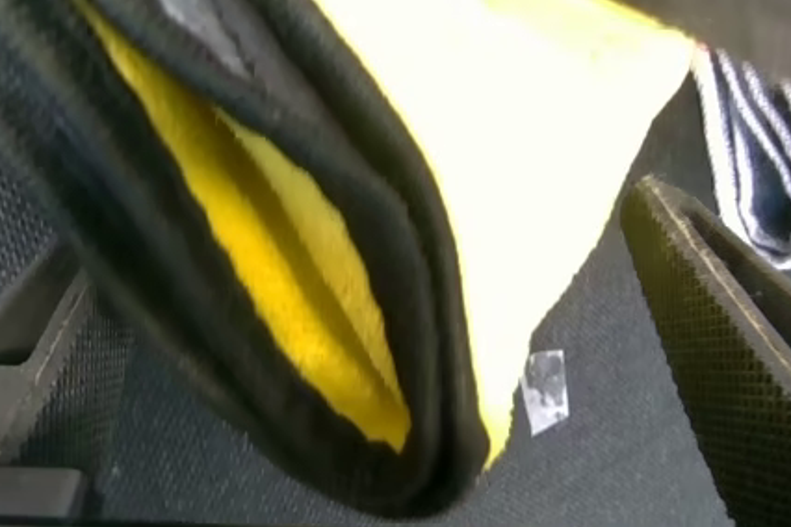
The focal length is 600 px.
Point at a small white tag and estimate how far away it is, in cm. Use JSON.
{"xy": [544, 390], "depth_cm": 17.9}
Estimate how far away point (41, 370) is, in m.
0.079
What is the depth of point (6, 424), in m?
0.071
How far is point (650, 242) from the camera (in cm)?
10.9
